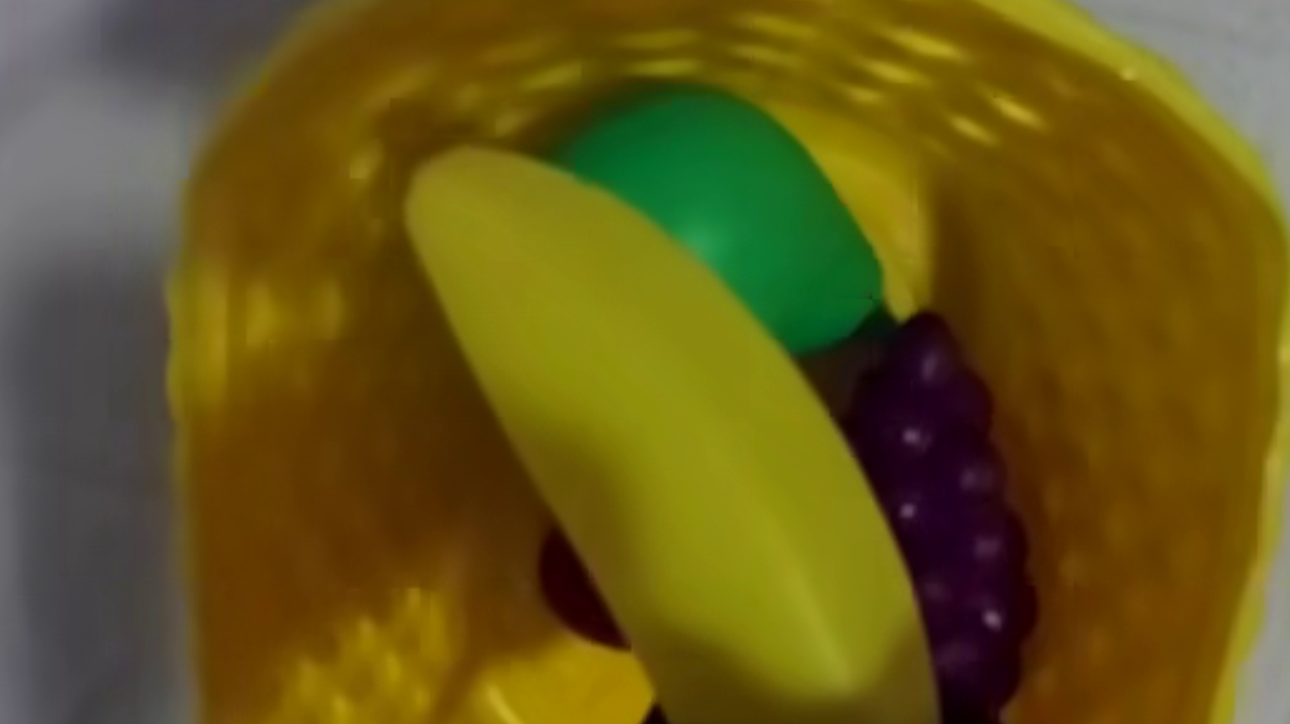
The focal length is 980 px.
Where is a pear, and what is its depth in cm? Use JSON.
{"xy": [712, 202], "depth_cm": 19.2}
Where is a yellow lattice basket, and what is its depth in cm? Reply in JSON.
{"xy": [1140, 418], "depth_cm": 19.0}
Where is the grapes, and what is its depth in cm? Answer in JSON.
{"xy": [954, 501], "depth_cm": 19.8}
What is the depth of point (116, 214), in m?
0.236
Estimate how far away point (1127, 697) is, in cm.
19.1
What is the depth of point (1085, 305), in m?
0.200
